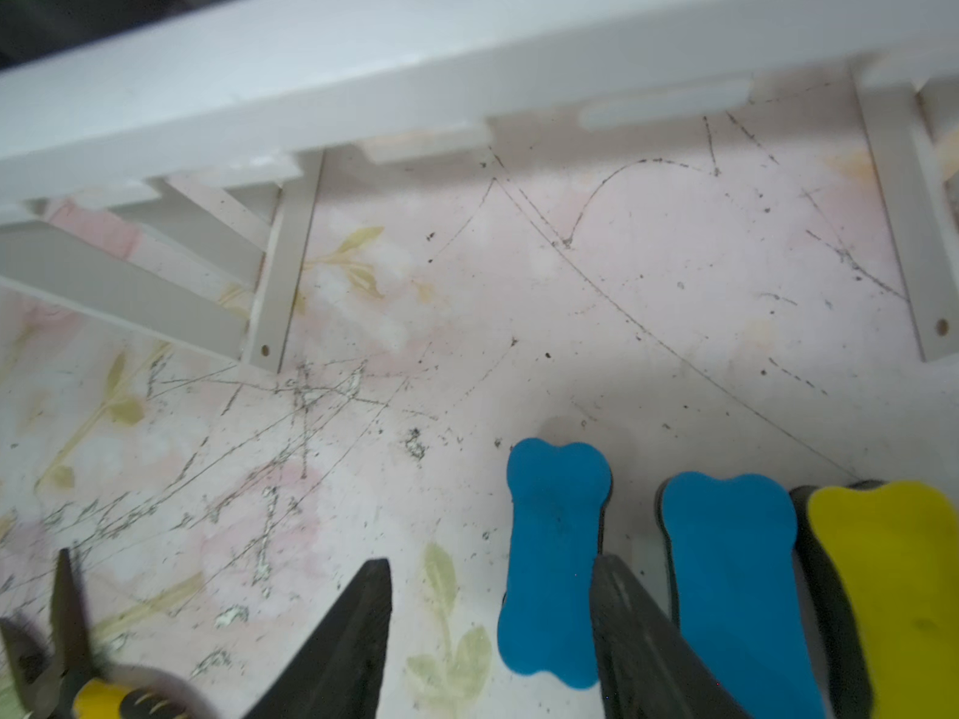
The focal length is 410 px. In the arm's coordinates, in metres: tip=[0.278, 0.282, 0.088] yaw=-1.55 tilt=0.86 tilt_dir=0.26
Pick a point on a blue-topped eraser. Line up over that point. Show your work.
Blue-topped eraser: at (553, 557)
Where the gripper would land: (528, 558)
Gap right in the image ~ 0.009 m
Gap up in the image ~ 0.001 m
Image right, in the arm's axes = (cos(yaw), sin(yaw)) = (cos(-1.55), sin(-1.55)) = (0.021, -1.000)
Image up, in the arm's axes = (-sin(yaw), cos(yaw)) = (1.000, 0.021)
Move = gap right * image right + gap up * image up = 0.009 * (0.021, -1.000) + 0.001 * (1.000, 0.021) = (0.001, -0.009) m
Target = tip + move = (0.278, 0.282) + (0.001, -0.009) = (0.279, 0.273) m
Distance to move = sqrt(0.001**2 + (-0.009)**2) = 0.009 m
Already lined up (within 0.02 m)? 0.009 < 0.02, so yes
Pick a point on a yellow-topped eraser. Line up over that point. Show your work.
Yellow-topped eraser: at (900, 589)
Where the gripper would land: (528, 558)
Gap right in the image ~ 0.105 m
Gap up in the image ~ -0.004 m
Image right, in the arm's axes = (cos(yaw), sin(yaw)) = (cos(-1.55), sin(-1.55)) = (0.021, -1.000)
Image up, in the arm's axes = (-sin(yaw), cos(yaw)) = (1.000, 0.021)
Move = gap right * image right + gap up * image up = 0.105 * (0.021, -1.000) + (-0.004) * (1.000, 0.021) = (-0.002, -0.105) m
Target = tip + move = (0.278, 0.282) + (-0.002, -0.105) = (0.276, 0.177) m
Distance to move = sqrt((-0.002)**2 + (-0.105)**2) = 0.105 m
Already lined up (within 0.02 m)? 0.105 >= 0.02, so no
